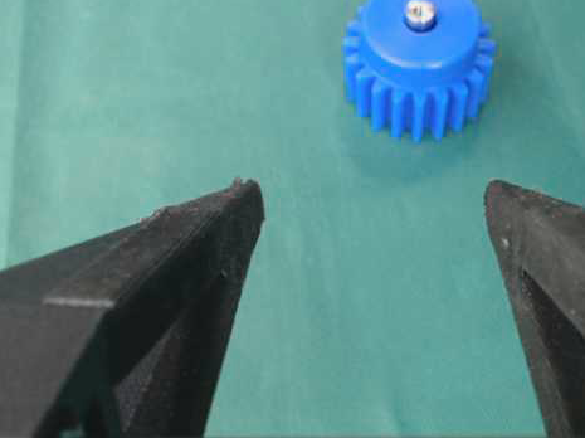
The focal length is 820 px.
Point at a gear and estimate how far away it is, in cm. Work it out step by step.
Position in the image: (419, 49)
Edges: (344, 59), (492, 59)
Size in the image = 492 - 344 = 148 px
Actual size ≈ 6.2 cm
Depth = focal length * actual size / size in the image = 820 * 6.2 / 148 = 34.4 cm
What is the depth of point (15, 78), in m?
0.373
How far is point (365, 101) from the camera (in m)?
0.349
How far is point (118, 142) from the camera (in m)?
0.356
